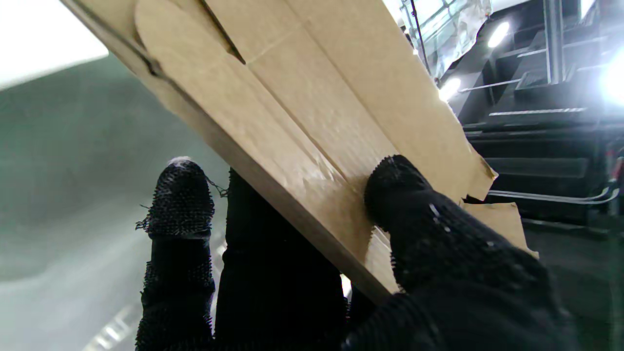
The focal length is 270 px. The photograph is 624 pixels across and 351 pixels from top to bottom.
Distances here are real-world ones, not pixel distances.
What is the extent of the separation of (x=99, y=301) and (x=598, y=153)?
3329 millimetres

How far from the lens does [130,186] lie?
0.524 metres

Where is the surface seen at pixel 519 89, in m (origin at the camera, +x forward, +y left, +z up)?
(3.437, -2.780, 1.155)

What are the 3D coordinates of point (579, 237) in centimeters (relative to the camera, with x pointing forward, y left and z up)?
(207.9, -216.8, -46.9)

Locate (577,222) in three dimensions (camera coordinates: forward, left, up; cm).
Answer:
(213.8, -221.6, -36.3)

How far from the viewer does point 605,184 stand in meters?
1.999

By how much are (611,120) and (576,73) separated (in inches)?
41.59

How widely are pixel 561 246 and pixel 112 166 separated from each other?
293.8cm

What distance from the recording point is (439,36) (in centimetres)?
210.4

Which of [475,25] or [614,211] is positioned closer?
[614,211]

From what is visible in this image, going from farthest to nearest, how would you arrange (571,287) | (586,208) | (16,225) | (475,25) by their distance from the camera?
(475,25)
(586,208)
(571,287)
(16,225)

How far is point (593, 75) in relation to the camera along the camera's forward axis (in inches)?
113.56

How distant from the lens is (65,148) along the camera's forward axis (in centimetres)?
46.6

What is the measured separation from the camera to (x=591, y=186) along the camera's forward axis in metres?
2.058

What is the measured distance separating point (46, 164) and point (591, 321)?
9.179ft

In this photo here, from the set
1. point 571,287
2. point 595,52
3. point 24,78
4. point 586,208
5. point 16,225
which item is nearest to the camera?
point 16,225

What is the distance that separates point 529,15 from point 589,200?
3742mm

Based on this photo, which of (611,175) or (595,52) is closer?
(611,175)

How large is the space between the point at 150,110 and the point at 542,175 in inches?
115.90

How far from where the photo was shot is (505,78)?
386.3 cm

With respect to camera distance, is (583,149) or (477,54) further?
(477,54)

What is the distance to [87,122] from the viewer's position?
1.615 ft

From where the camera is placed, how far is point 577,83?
114.90 inches
